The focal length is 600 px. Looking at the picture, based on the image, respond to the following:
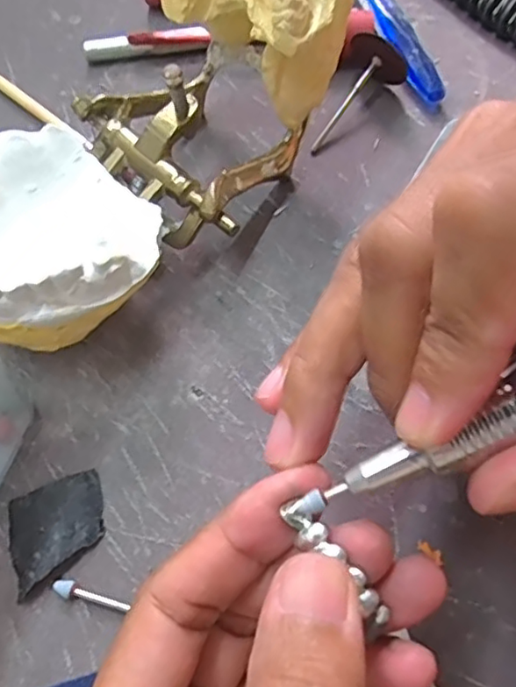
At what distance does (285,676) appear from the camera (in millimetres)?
101

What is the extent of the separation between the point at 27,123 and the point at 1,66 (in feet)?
0.11

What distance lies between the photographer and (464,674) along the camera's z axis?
0.528 feet

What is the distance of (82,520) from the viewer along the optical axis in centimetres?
17.7

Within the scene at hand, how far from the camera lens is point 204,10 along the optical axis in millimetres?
195

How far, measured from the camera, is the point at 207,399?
195mm

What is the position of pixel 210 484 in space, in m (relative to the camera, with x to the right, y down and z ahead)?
(-0.015, 0.043, 0.185)

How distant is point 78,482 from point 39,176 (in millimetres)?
98

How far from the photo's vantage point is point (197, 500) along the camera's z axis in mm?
182

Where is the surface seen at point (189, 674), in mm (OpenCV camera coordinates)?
(-14, 70, 125)

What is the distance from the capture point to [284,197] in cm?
22.7

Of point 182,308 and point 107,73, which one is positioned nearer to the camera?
point 182,308

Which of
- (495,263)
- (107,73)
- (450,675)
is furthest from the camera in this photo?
(107,73)

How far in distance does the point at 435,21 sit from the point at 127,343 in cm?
19.4

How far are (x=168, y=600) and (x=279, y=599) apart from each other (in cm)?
2.7

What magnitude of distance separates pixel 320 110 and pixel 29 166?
11.5 centimetres

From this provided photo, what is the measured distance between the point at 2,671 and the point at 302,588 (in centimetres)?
10.4

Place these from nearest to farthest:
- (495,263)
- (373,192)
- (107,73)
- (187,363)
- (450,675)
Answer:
(495,263)
(450,675)
(187,363)
(373,192)
(107,73)

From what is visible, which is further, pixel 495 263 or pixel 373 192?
pixel 373 192

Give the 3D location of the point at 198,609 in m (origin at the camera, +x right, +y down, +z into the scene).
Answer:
(-0.013, 0.057, 0.127)

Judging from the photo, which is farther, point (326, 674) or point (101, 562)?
point (101, 562)

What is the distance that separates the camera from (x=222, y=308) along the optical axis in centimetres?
20.9

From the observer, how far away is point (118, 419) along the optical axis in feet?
0.64
